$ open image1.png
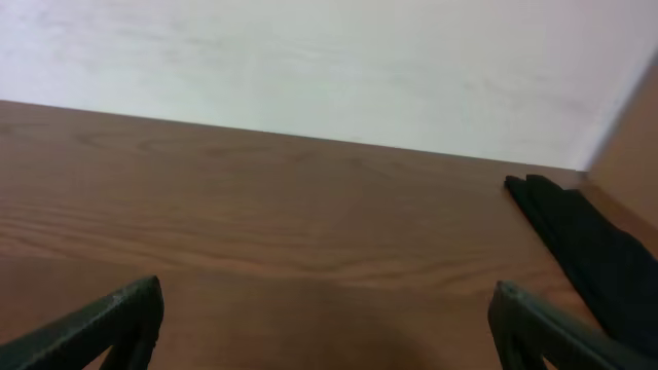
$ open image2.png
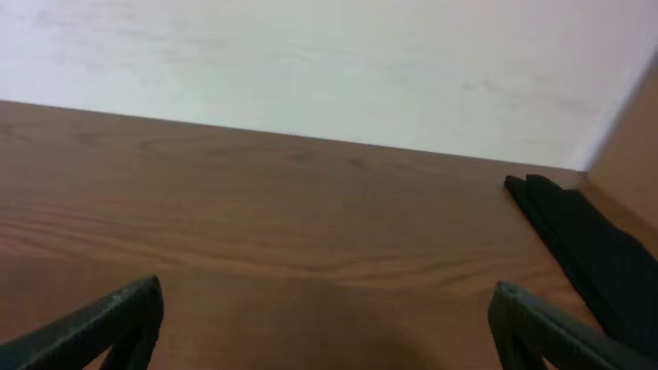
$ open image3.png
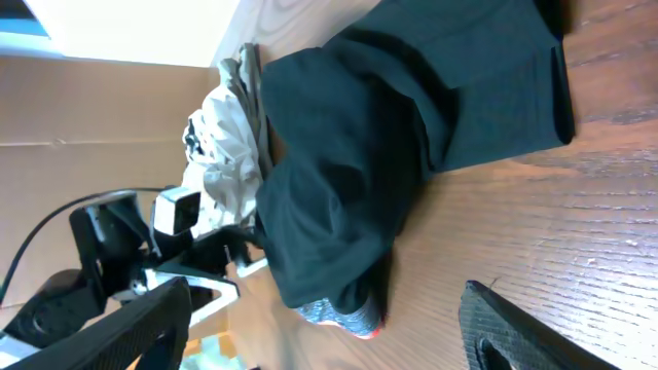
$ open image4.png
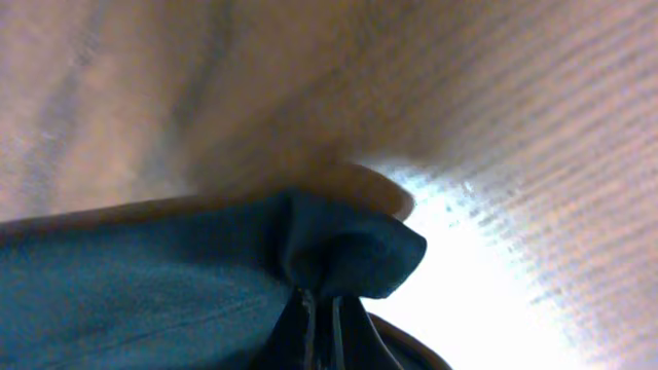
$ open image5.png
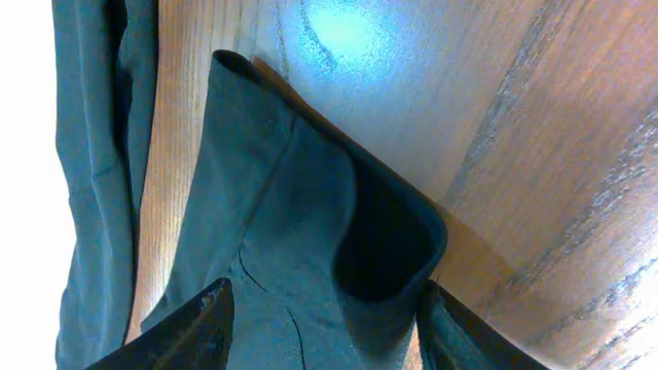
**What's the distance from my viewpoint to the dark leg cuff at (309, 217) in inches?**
4.8

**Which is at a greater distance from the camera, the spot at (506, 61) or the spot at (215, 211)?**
spot at (215, 211)

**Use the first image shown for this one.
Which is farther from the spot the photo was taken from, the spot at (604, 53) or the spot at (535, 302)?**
spot at (604, 53)

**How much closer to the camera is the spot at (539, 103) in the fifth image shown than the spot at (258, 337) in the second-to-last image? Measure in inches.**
1.2

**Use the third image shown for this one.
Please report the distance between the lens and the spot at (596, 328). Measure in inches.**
5.6

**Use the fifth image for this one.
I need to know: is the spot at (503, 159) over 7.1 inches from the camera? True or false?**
False.

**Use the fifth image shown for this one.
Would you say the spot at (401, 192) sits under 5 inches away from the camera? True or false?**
True.

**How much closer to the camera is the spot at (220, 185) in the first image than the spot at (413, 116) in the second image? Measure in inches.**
6.2

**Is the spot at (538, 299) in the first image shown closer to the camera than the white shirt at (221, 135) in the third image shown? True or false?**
True.

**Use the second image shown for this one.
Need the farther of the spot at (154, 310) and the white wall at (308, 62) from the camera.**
white wall at (308, 62)

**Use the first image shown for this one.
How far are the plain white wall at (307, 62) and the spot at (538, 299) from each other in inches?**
21.0

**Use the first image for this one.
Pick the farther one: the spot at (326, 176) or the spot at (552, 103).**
spot at (552, 103)

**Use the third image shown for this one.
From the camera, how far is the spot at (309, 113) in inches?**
8.8

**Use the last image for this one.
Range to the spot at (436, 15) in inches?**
3.4

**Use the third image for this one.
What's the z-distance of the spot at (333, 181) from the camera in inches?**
8.0

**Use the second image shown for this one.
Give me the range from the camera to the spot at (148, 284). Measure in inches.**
3.5

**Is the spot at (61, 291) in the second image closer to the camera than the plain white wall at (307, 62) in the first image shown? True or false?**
True.

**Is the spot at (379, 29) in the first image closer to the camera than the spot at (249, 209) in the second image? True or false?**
False.

